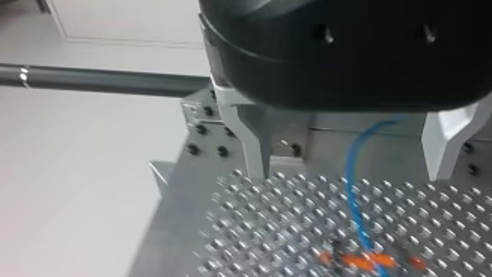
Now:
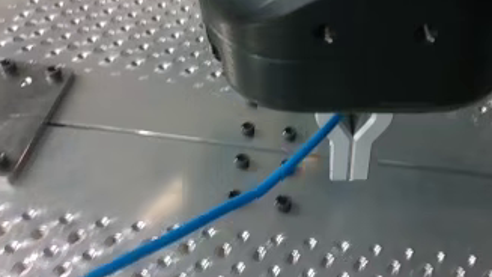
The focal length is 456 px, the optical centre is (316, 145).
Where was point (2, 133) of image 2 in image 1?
[289, 134]
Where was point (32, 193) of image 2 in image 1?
[317, 167]
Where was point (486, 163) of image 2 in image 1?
out of view
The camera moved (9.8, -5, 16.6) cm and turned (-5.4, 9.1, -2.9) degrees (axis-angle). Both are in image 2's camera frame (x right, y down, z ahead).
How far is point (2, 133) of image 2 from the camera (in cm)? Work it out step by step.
Same point in image 1: (289, 134)
Lens distortion: small
Corrected for the turn = (289, 134) rotated by (5.4, -9.1, 2.9) degrees = (216, 87)
Shift in x = 216 − 2 = 214 px
Pixels from centre = 216 − 316 = -100 px
Depth = (focal length × move right − pixels from centre × move ahead) / shift = (456 × 9.8 − (-100) × 16.6) / 214 = (4468.8 − (-1660)) / 214 = 6128.8 / 214 = 28.6 cm
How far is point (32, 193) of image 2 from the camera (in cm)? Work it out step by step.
Same point in image 1: (317, 167)
Lens distortion: small
Corrected for the turn = (317, 167) rotated by (5.4, -9.1, 2.9) degrees = (244, 122)
Shift in x = 244 − 32 = 212 px
Pixels from centre = 244 − 316 = -72 px
Depth = (focal length × move right − pixels from centre × move ahead) / shift = (456 × 9.8 − (-72) × 16.6) / 212 = (4468.8 − (-1195.2)) / 212 = 5664 / 212 = 26.7 cm
